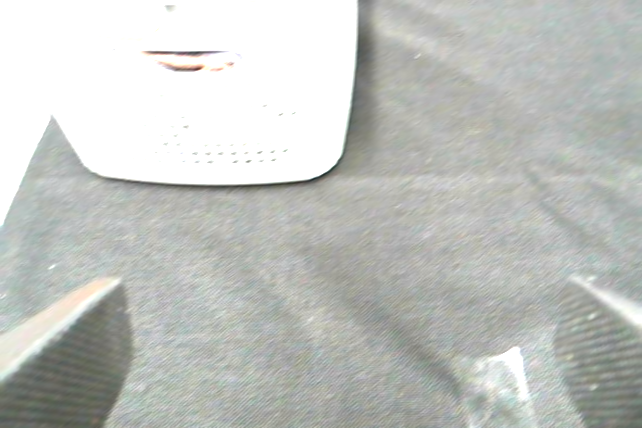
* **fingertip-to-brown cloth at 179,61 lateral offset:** Left by 12 centimetres
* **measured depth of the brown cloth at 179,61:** 40 centimetres
